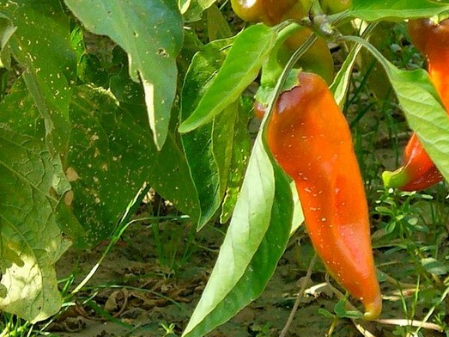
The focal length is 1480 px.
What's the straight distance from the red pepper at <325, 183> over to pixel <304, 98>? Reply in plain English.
The distance of the red pepper at <325, 183> from pixel <304, 98> is about 49 millimetres.
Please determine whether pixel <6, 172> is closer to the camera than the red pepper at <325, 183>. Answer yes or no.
no
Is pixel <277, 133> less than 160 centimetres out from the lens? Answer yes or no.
yes
